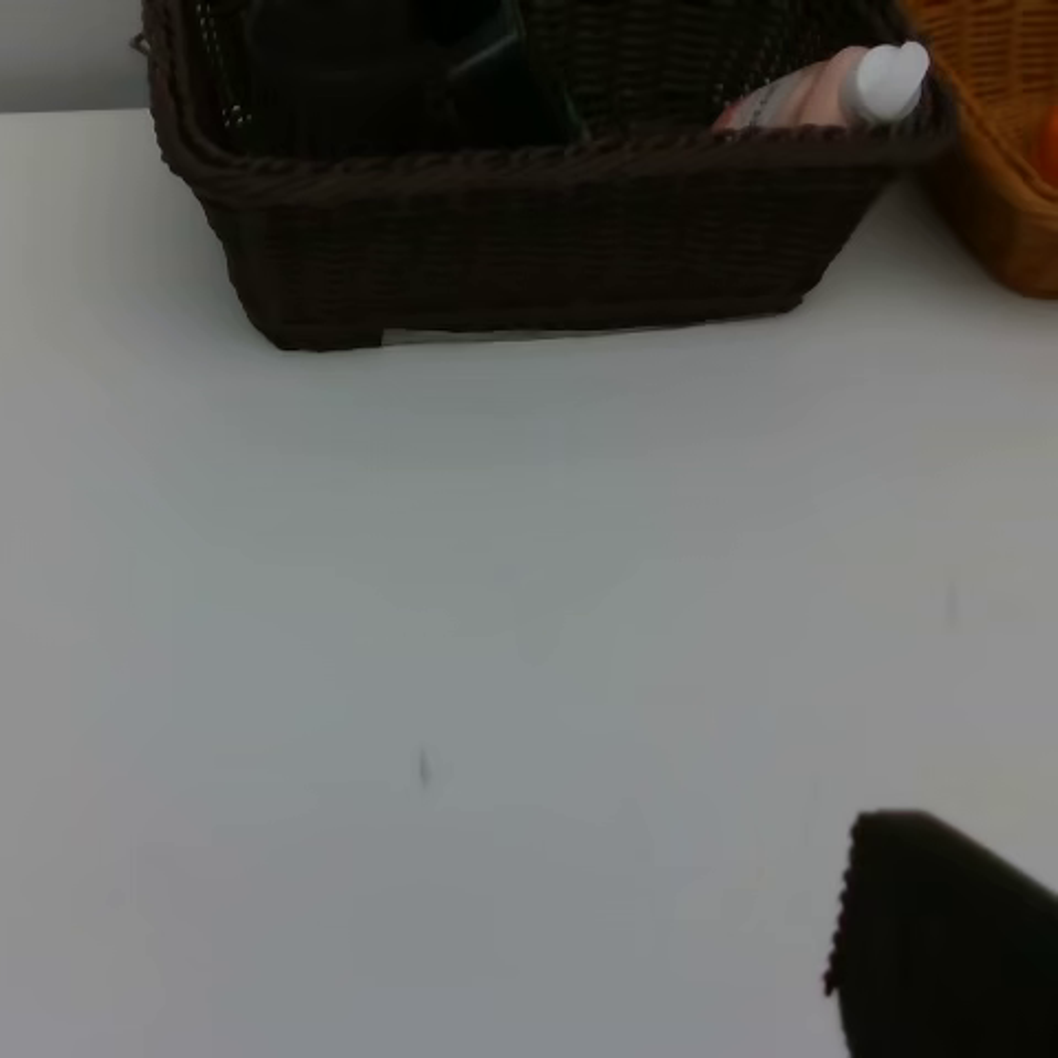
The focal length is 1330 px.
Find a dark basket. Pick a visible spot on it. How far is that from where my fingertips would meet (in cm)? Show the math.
Where the fingertips would meet: at (401, 863), depth ≈ 12.4 cm
Dark basket: at (657, 221), depth ≈ 49.5 cm
Ahead = object depth - fingertip depth = 49.5 - 12.4 = 37.1 cm
Right of the fingertips ≈ 10.5 cm
Down from the fingertips ≈ -14.7 cm
Straight-line distance = sqrt(ahead^2 + right^2 + down^2) = sqrt(37.1^2 + 10.5^2 + (-14.7)^2) = 41.3 cm
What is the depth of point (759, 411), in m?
0.527
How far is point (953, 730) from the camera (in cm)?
43.6
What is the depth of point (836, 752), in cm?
42.9
